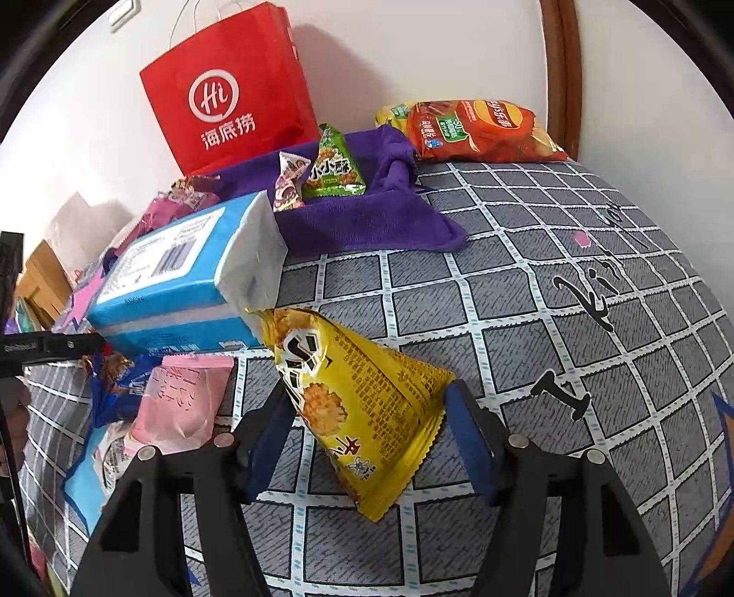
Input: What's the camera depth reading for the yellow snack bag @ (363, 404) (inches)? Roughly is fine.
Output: That's 3 inches.
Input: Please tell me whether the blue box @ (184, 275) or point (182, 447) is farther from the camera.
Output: The blue box @ (184, 275) is more distant.
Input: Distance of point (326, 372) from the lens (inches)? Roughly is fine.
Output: Close to 3 inches.
